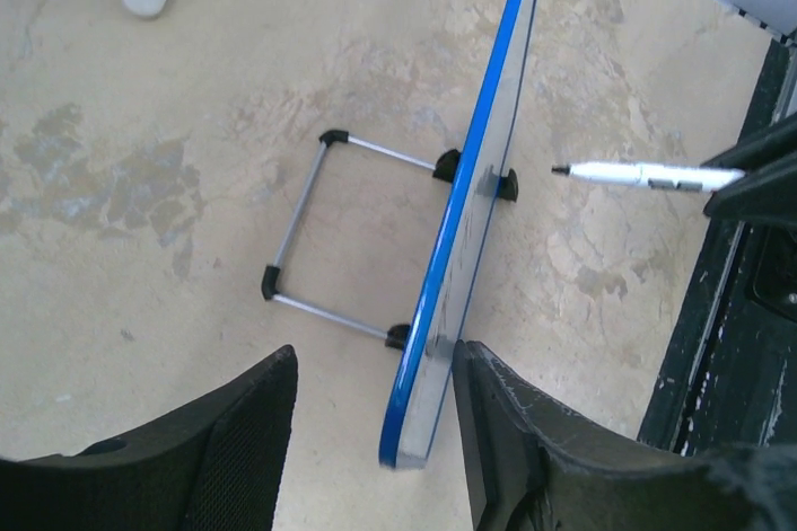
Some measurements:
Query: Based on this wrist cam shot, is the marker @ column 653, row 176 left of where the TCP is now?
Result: no
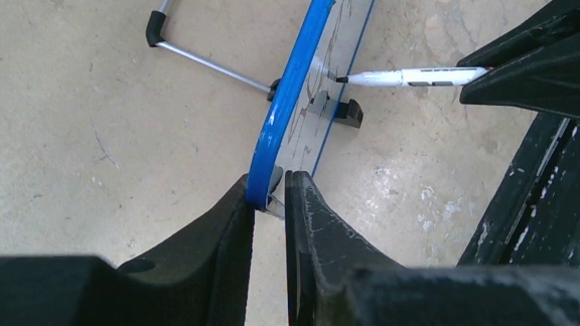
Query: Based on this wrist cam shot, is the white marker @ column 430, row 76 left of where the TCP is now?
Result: no
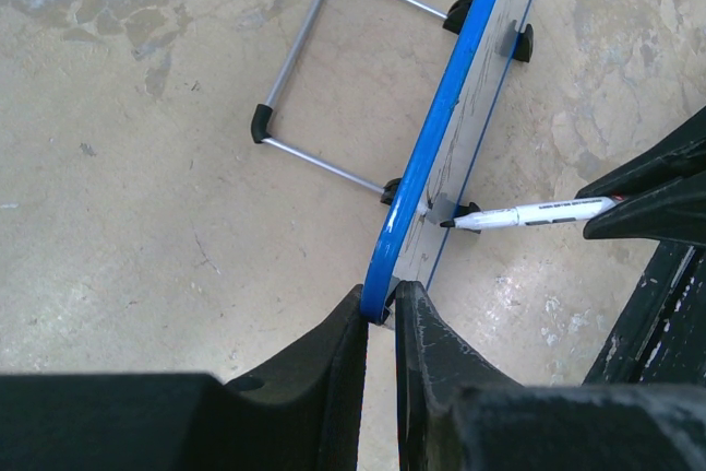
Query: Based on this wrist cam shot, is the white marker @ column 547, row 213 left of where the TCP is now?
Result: no
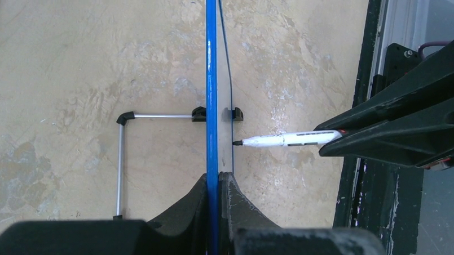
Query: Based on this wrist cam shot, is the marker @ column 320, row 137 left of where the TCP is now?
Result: no
